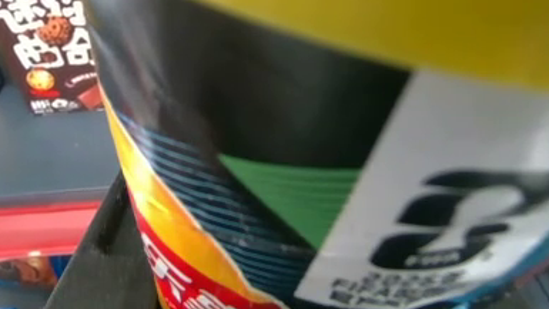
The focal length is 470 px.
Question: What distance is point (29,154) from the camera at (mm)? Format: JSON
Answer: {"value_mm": 348}

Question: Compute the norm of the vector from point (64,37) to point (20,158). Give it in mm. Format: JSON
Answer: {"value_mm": 101}

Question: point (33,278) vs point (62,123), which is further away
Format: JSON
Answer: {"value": "point (33,278)"}

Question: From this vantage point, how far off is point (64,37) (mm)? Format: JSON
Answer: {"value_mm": 324}

